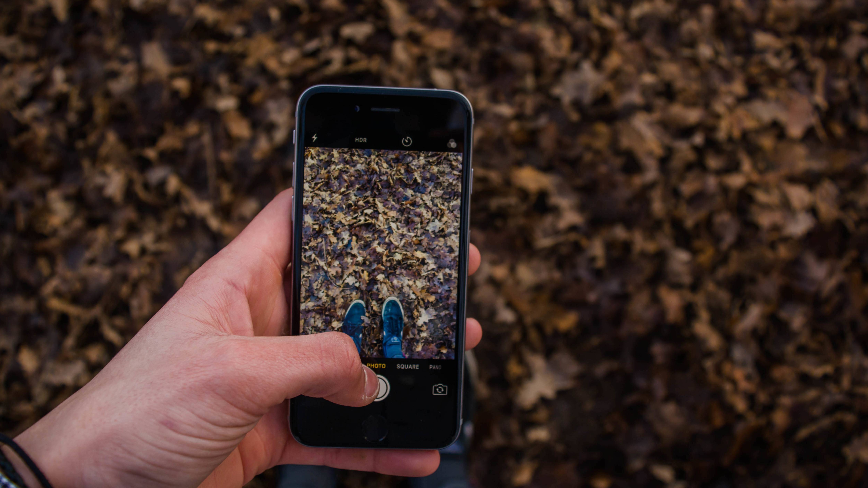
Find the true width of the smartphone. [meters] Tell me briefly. Measured across, the smartphone comes to 0.074 m.
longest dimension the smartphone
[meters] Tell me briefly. Measured along its longest side, the smartphone is about 0.152 m.
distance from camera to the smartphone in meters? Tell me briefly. Relative to the camera, the smartphone sits at a depth of 0.244 m.
